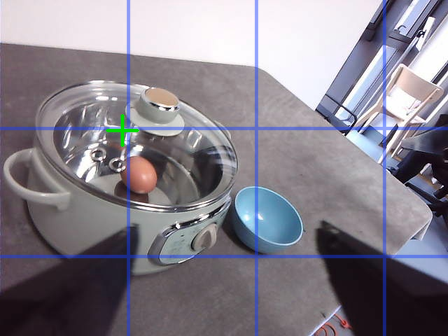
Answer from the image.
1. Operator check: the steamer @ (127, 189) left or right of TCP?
left
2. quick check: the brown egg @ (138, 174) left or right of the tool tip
left
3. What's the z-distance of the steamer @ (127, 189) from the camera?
17.3 inches
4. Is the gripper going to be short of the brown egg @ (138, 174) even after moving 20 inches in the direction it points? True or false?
false
